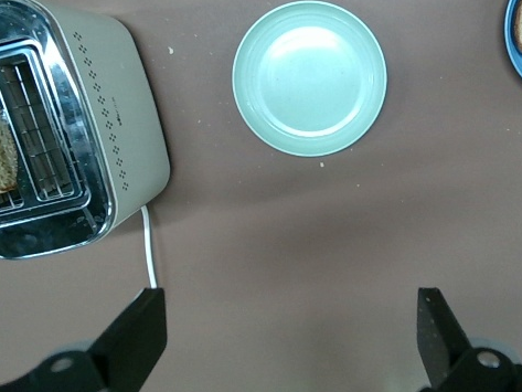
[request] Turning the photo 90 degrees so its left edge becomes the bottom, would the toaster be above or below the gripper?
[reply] below
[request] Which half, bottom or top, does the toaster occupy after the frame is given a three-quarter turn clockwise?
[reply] bottom
